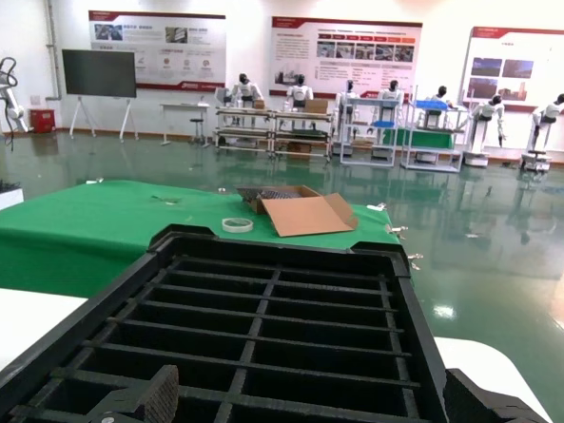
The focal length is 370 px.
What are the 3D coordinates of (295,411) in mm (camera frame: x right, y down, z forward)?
(10, 148, 272)

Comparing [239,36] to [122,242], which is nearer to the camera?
[122,242]

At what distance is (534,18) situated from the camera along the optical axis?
6099mm

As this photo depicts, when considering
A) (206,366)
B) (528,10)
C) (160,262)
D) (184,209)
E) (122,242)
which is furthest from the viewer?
(528,10)

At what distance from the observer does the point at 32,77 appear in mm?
6989

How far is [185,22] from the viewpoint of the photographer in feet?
22.866

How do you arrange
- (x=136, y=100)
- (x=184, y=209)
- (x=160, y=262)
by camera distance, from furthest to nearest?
(x=136, y=100), (x=184, y=209), (x=160, y=262)

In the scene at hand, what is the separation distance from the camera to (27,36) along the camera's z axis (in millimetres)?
6850

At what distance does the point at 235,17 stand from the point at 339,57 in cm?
203.8

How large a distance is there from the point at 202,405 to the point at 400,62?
23.687ft

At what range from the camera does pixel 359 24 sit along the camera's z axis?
6555 mm

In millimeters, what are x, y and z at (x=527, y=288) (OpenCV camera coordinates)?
(1909, 600, 2830)

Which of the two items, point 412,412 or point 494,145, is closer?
point 412,412

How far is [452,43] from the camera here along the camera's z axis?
20.903 ft

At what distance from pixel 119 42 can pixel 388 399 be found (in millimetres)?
8252

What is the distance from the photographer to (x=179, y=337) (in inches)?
14.37

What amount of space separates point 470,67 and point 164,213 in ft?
22.066

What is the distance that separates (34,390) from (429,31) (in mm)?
7436

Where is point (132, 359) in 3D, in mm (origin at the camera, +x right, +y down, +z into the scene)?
(-133, 133, 331)

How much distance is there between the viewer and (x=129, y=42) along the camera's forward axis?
712.3 centimetres

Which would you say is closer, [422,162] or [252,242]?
[252,242]

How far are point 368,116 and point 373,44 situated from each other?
1.294 m

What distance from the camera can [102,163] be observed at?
5636mm
